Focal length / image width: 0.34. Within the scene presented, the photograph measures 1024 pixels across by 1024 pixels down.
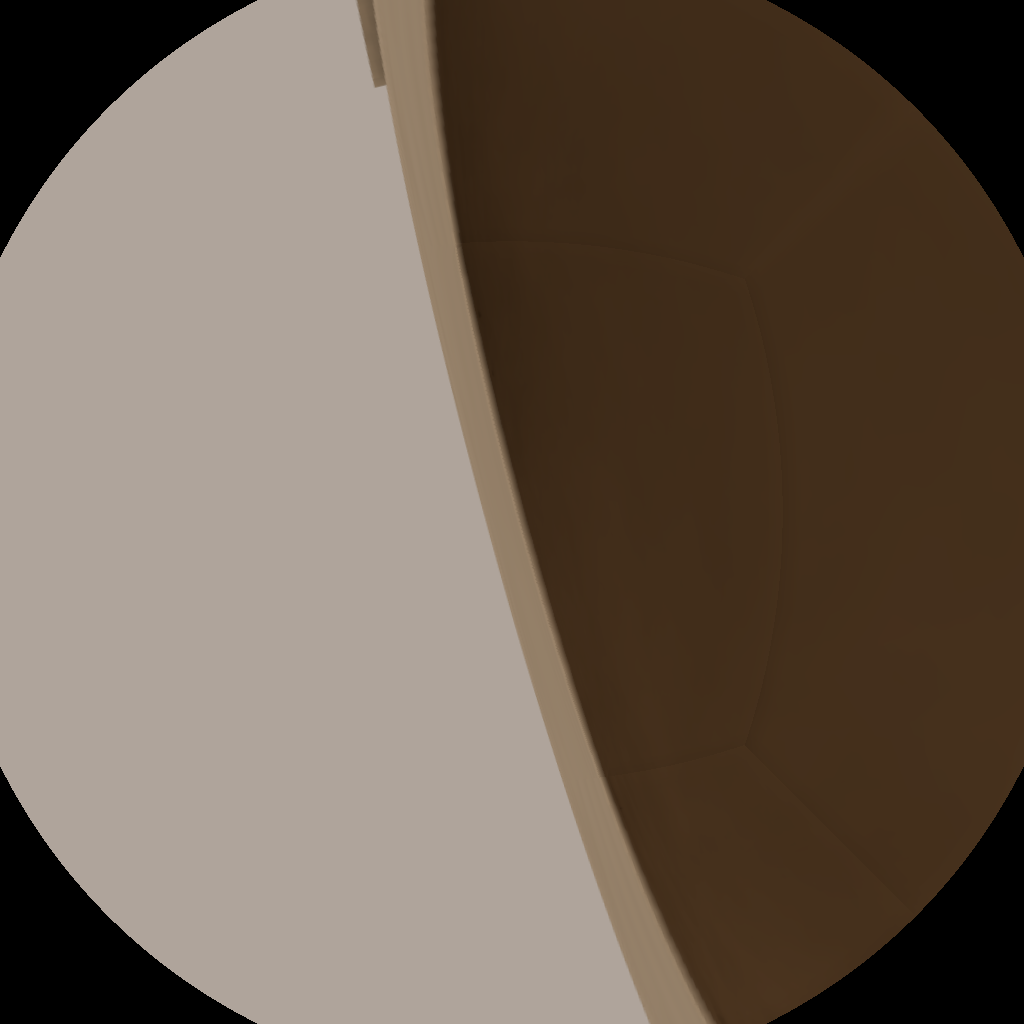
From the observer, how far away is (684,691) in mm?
202

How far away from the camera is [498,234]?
336mm

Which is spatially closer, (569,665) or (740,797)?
(740,797)

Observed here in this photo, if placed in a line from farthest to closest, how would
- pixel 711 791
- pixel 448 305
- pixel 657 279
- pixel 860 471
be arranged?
pixel 711 791 > pixel 657 279 > pixel 860 471 > pixel 448 305

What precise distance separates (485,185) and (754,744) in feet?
1.968

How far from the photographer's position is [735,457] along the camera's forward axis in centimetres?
11.8

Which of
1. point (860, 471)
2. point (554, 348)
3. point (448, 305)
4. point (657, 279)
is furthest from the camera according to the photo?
point (554, 348)

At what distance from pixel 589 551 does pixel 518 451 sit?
0.371 meters

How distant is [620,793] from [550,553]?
1.699 feet

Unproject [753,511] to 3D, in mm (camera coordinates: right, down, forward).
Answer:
(96, 0, 114)

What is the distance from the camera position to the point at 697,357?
12.1 cm

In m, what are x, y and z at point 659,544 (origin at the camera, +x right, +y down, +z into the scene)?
(0.094, 0.021, 0.206)

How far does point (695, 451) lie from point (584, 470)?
0.175 meters

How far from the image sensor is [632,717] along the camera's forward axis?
341 millimetres

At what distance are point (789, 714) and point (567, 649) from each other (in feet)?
2.261

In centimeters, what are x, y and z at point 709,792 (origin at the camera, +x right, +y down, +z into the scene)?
(14.9, 21.1, 16.8)

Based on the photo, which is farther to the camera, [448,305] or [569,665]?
[569,665]

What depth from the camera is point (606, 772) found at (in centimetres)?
60.4

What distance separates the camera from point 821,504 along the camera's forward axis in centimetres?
7.9

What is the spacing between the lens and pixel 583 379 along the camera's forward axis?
0.832ft

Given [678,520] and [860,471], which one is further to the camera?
[678,520]

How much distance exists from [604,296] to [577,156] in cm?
9.7

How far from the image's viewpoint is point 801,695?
0.299 ft
